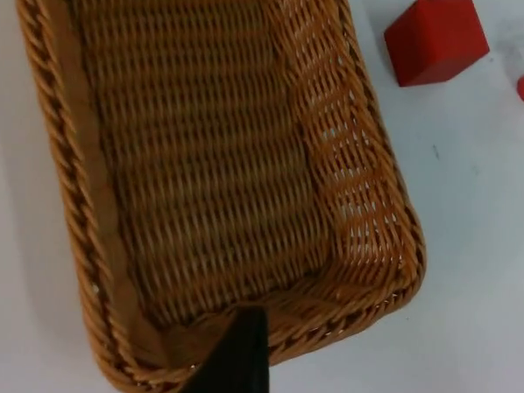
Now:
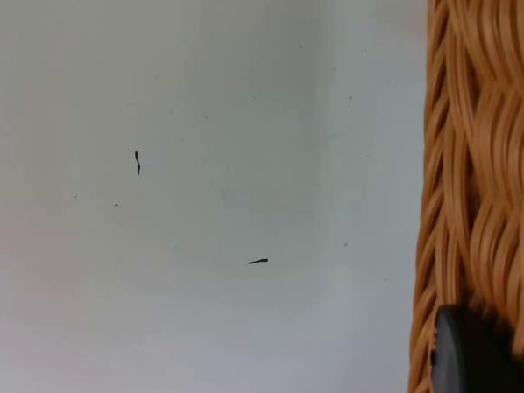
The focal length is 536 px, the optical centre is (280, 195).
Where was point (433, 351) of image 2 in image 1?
on the gripper
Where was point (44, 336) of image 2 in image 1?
out of view
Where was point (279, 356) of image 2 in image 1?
out of view
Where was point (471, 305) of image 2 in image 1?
moved
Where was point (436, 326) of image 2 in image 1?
on the gripper
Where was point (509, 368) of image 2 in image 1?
on the gripper
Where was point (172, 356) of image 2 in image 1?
out of view
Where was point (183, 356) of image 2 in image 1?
out of view
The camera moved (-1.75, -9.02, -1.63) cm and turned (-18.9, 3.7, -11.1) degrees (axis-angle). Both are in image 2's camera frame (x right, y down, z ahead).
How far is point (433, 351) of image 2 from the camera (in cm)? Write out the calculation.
Match in image 1: it moves with the camera, so can't triangulate
Depth ≈ 12.4 cm
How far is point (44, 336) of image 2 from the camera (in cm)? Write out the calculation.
Match in image 1: out of view, so can't triangulate
Depth ≈ 30.3 cm
